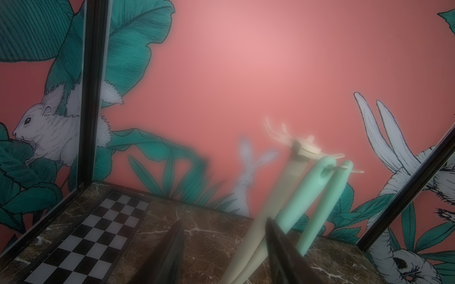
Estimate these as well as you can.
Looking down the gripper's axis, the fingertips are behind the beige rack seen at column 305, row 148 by 7 cm.
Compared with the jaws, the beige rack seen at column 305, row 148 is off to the right.
